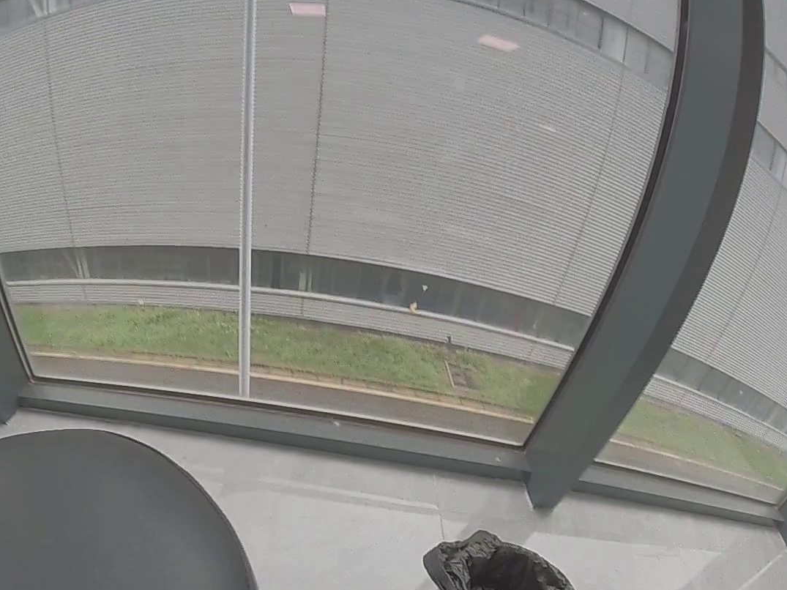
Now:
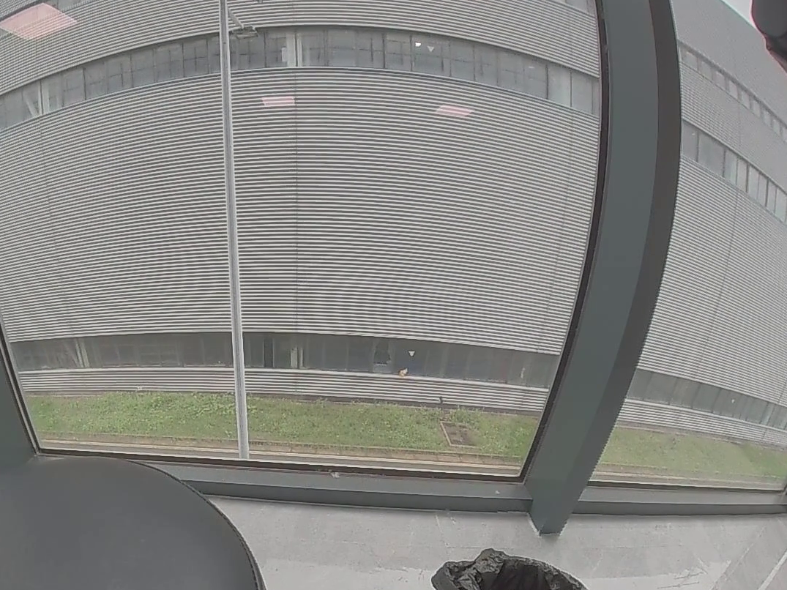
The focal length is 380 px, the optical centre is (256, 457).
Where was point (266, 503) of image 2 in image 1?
[264, 446]
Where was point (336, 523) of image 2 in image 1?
[333, 473]
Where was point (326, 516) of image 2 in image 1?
[323, 465]
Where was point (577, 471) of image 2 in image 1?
[582, 452]
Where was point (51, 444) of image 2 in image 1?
[47, 366]
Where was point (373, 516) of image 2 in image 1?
[370, 469]
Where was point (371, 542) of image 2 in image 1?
[366, 496]
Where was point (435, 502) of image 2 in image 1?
[435, 462]
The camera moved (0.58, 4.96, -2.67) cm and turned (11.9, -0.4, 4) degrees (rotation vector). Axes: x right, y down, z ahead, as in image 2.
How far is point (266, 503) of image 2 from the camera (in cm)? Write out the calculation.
Same point in image 1: (264, 446)
Lens distortion: small
With the camera's turn undone = (264, 446) rotated by (-11.9, 0.4, -4) degrees = (269, 525)
Disparity in y = 525 - 503 = 22 px
Pixels from centre = 525 - 457 = 68 px
Depth = (focal length · move down - pixels from centre · move ahead) / disparity = (380 · 4.96 - 68 · (-2.67)) / 22 = (1884.8 - (-181.56)) / 22 = 2066.36 / 22 = 93.9 cm
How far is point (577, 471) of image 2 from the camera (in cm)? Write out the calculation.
Same point in image 1: (582, 452)
Lens distortion: too large to triangulate
Estimated depth ≈ 68.3 cm
